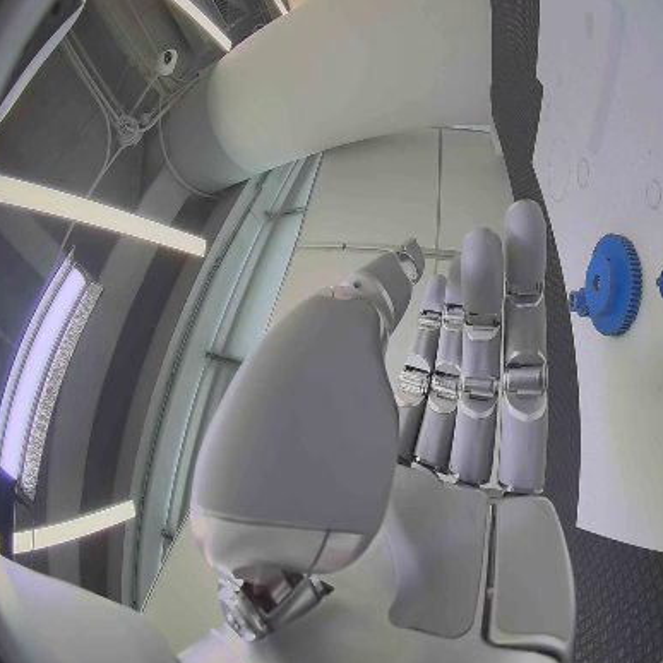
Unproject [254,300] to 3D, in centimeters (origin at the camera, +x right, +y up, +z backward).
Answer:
(-65.2, 20.5, -192.0)

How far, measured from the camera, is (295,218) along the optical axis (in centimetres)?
216.7

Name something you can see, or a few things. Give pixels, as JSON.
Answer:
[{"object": "gear", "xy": [609, 283]}]

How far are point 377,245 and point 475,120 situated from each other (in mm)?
777

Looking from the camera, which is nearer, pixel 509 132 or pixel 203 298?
pixel 509 132

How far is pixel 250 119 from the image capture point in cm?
114.1

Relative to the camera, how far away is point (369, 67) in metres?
0.80

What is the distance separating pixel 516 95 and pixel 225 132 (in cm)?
157.6

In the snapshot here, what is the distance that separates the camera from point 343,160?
1544 mm

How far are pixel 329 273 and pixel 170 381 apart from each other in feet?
4.24

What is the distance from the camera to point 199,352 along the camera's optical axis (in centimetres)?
170.6

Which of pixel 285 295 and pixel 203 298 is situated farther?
pixel 203 298

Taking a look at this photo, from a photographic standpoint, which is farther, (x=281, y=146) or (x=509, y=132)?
(x=281, y=146)

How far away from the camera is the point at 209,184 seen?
1685 mm

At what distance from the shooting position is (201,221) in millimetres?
1870

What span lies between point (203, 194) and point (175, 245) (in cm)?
89.0

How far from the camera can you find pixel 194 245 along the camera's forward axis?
1330 millimetres

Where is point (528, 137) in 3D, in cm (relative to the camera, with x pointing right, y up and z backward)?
(28.3, 23.6, -21.7)
